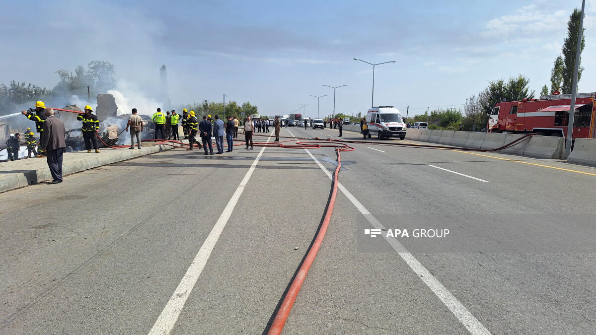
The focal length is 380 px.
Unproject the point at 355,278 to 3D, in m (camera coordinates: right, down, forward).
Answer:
(0.57, 1.09, 3.76)

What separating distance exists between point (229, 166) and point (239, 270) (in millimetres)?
8922

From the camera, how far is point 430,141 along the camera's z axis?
2969 centimetres

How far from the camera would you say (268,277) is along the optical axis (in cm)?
377

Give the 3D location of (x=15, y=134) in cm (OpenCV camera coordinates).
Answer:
(-1324, -156, 1798)

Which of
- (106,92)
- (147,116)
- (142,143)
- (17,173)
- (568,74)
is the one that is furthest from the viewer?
(106,92)

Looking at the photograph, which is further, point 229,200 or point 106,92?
point 106,92

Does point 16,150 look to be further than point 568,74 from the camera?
No

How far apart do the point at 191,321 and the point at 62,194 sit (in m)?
6.43

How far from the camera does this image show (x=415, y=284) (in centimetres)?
365

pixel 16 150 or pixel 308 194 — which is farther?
pixel 16 150

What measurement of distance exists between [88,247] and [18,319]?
5.52 ft

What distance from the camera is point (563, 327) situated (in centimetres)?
288

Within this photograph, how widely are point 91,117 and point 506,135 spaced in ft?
64.6

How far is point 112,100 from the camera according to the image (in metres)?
35.2

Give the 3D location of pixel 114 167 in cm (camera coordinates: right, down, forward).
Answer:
(-589, 0, 1234)

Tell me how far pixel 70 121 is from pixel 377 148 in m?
21.7

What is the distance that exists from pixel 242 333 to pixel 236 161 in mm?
11711

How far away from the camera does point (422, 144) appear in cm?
2512

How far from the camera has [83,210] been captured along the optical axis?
6.52 metres

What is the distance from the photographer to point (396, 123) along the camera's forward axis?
3083 centimetres

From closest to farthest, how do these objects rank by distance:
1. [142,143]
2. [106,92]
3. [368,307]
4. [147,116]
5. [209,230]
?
[368,307]
[209,230]
[142,143]
[147,116]
[106,92]

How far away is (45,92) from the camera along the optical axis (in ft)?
225
